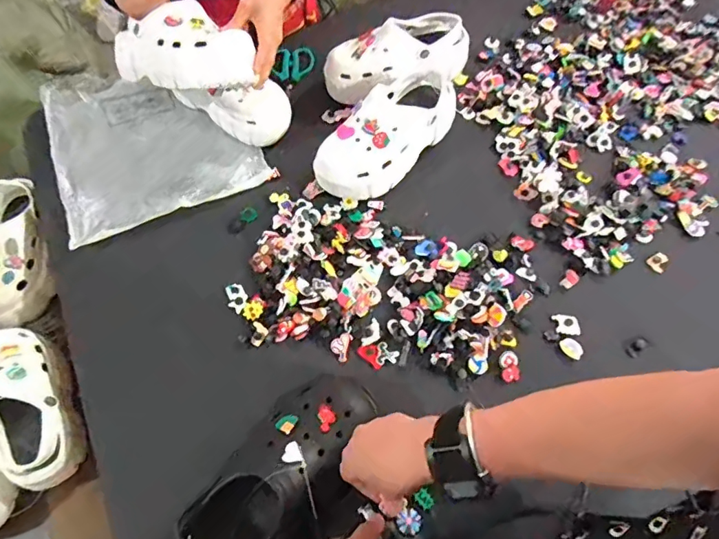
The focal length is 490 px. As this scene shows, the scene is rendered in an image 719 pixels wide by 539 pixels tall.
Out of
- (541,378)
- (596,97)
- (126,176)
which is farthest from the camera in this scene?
(596,97)

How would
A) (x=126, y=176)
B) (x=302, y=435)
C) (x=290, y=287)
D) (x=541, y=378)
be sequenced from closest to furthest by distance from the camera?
1. (x=302, y=435)
2. (x=541, y=378)
3. (x=290, y=287)
4. (x=126, y=176)

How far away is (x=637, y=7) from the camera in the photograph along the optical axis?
3.112ft

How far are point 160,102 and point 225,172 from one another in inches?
8.62

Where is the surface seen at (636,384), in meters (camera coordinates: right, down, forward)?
(0.197, 0.082, 0.354)

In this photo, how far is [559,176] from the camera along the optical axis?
76.6 centimetres

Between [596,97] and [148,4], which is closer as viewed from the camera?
[148,4]

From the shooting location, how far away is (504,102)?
0.834m

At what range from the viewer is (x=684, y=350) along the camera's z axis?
634 mm

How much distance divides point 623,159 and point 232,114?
2.053ft

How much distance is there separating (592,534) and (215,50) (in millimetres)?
655

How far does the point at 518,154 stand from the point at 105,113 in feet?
2.296

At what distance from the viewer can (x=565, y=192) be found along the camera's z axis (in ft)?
2.469

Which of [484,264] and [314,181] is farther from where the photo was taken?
[314,181]

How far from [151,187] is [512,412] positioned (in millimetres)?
627

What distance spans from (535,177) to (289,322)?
43.5 centimetres

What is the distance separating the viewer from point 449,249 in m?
0.708

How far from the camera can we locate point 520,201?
2.469ft

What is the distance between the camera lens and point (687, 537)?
28.3 centimetres

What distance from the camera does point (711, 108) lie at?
839 millimetres

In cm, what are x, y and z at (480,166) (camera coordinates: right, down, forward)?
(19.5, -16.7, 79.5)

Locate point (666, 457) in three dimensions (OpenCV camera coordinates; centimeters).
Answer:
(20.5, 12.6, 33.1)

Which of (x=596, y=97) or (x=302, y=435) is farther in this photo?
(x=596, y=97)
